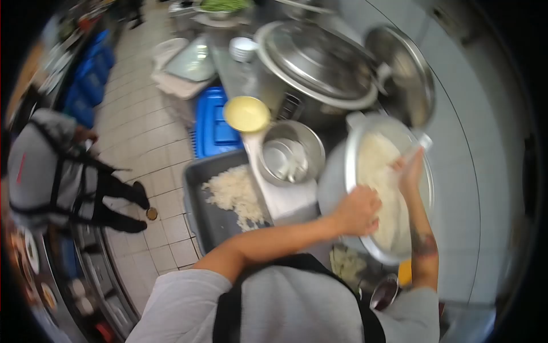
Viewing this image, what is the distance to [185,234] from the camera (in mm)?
1243

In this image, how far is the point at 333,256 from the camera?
58.0 centimetres

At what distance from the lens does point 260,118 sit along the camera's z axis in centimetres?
58.5

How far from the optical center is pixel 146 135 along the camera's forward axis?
1456mm

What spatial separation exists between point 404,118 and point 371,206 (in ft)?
1.352

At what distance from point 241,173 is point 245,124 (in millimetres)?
264

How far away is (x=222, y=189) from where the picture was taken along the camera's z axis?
0.777 meters

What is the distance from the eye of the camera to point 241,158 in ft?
2.530

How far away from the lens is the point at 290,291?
0.206 m

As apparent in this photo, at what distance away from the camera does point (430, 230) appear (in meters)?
0.258

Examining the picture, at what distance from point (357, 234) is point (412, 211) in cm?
15.3

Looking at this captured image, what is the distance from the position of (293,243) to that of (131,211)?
148.7 cm

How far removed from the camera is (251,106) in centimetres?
57.5

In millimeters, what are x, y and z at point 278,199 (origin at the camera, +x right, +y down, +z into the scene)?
(36, 71, 583)

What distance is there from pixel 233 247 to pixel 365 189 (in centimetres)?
28.8

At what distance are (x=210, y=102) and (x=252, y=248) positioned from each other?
0.889m

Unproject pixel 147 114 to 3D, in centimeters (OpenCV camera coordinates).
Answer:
(-129.1, -68.5, 147.2)

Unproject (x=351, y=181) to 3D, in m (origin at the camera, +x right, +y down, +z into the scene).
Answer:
(0.191, 0.006, 0.365)
